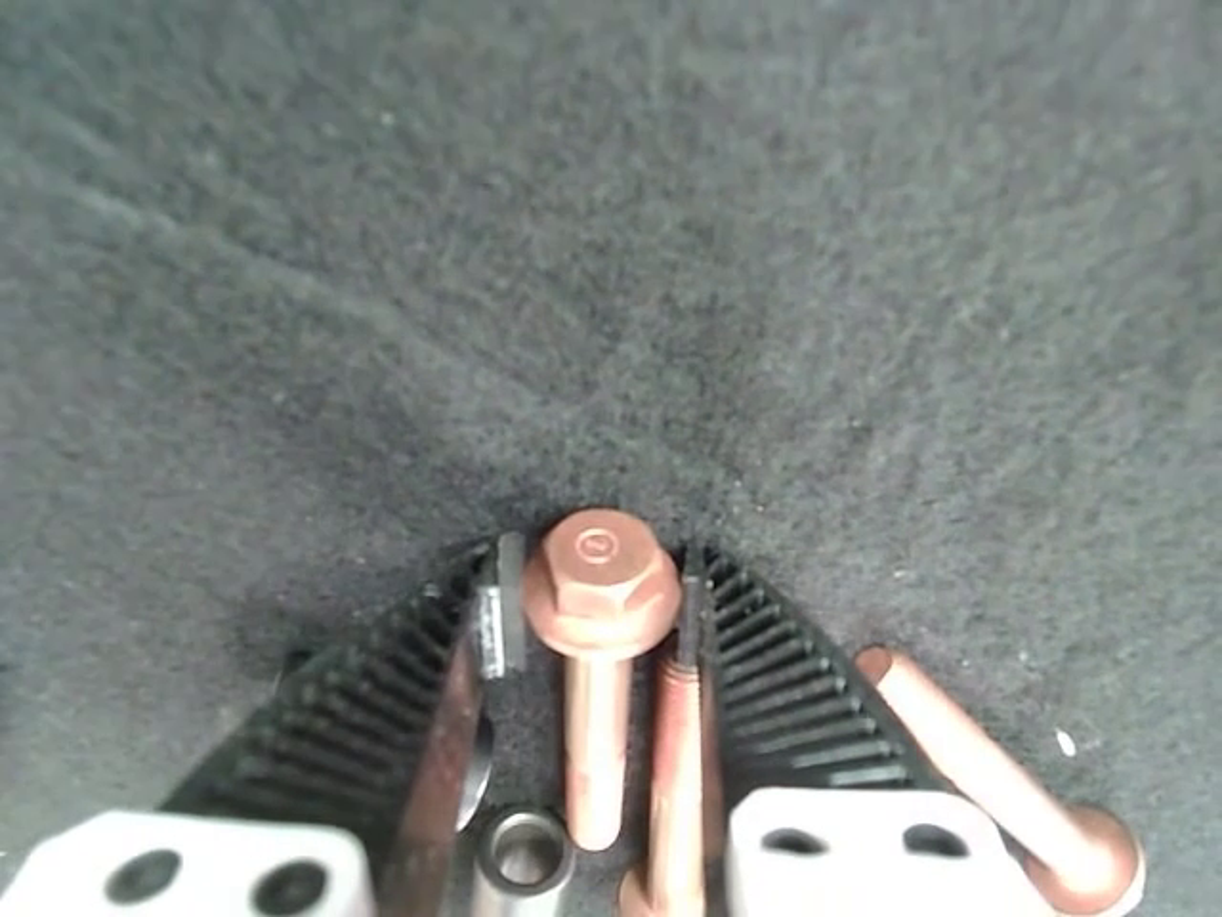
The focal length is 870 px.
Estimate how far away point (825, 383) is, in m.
0.120
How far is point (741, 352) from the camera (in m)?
0.118
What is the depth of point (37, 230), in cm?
11.0
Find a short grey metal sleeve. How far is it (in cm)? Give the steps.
Position in the image: (524, 858)
Edge pixels: (476, 862), (573, 862)
Size in the image = 573 − 476 = 97 px
Real size ≈ 1.7 cm
Distance from the camera = focal length × real size / size in the image = 870 × 1.7 / 97 = 15.2 cm
